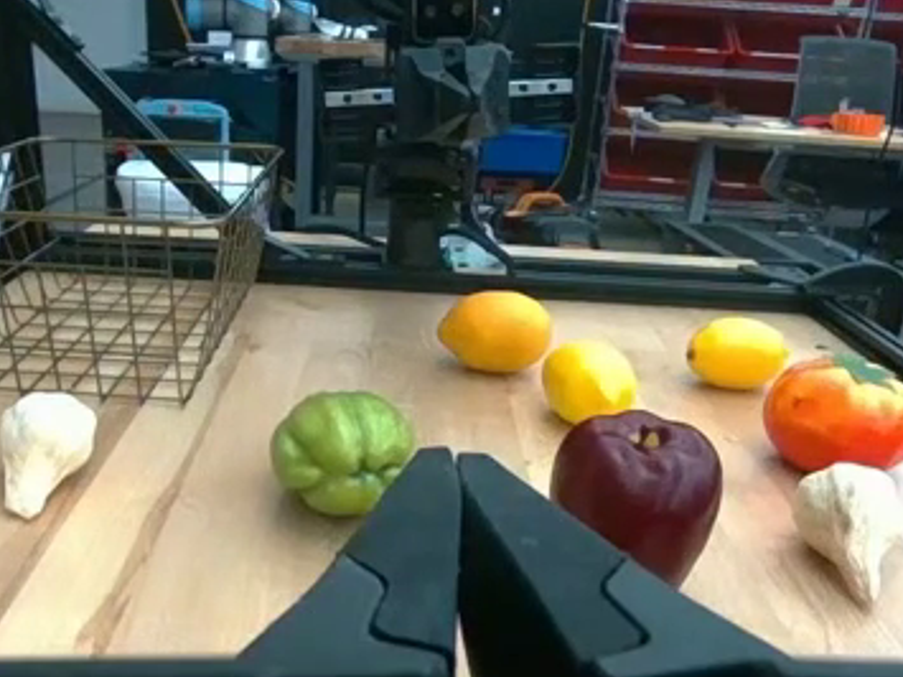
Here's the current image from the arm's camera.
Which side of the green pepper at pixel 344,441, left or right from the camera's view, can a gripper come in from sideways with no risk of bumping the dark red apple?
left
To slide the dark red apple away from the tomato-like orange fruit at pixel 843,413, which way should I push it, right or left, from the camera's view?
left
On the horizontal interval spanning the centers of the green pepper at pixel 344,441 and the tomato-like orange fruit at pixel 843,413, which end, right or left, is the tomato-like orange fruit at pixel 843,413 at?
right
